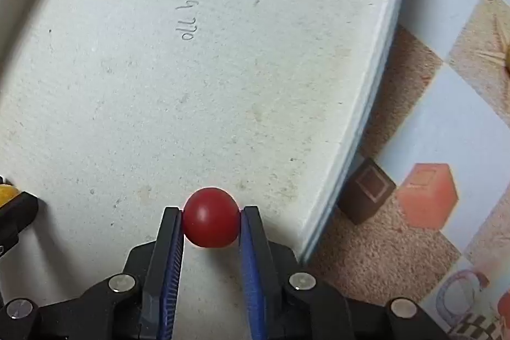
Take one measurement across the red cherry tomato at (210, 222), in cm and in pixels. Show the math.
Real span ≈ 2.2 cm
Endpoints: (210, 187), (210, 247)
Apparent span = 247 - 187 = 60 px
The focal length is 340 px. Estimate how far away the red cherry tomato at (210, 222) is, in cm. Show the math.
Distance from the camera = focal length * real span / apparent span = 340 * 2.2 / 60 = 12.5 cm
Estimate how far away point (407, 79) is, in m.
0.136
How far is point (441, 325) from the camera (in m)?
0.115
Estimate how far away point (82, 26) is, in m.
0.175
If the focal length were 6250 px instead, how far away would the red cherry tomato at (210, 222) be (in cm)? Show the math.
Distance from the camera = focal length * real span / apparent span = 6250 * 2.2 / 60 = 229.2 cm
